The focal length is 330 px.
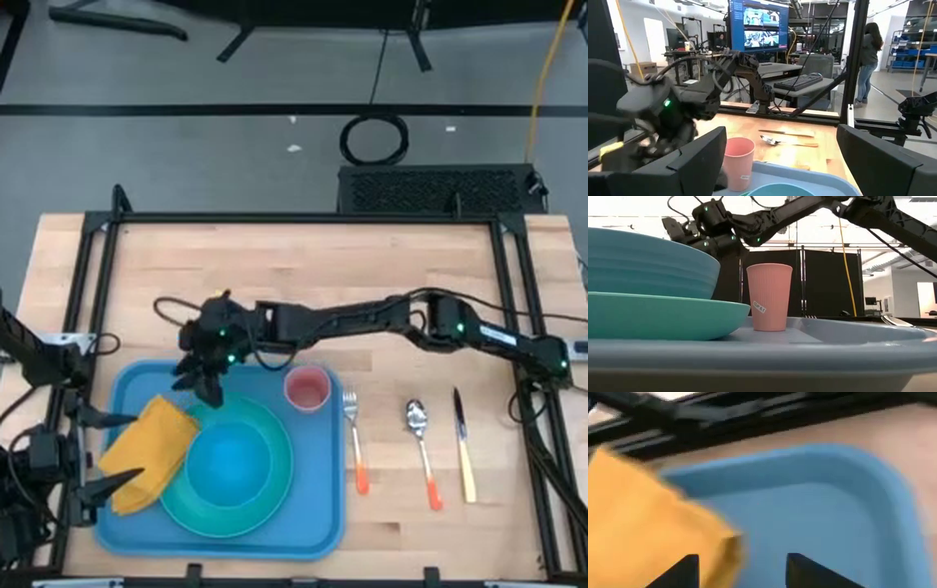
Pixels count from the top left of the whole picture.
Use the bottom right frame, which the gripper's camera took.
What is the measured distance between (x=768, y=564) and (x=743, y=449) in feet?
0.393

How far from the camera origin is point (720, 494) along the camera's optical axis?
0.851 feet

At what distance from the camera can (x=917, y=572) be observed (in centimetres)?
16.2

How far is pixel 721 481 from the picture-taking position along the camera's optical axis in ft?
0.841

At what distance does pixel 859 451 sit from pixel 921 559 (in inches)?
3.07

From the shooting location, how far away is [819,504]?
0.733ft

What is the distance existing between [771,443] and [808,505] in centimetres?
7.8

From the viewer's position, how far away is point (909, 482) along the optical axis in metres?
0.216

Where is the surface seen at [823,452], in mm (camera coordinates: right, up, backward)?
(39, 25, -227)

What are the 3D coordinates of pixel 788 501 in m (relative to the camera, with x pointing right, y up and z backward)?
(0.017, -0.008, -0.233)

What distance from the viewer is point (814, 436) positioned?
270 mm

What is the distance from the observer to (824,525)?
212 mm

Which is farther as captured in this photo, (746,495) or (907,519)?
(746,495)

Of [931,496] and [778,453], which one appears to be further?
[778,453]

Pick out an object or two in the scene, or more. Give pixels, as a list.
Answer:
- yellow cloth (624,549)

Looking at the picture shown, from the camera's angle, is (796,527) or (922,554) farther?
(796,527)

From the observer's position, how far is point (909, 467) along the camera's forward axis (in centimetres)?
22.4

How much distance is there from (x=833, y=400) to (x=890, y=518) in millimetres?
113
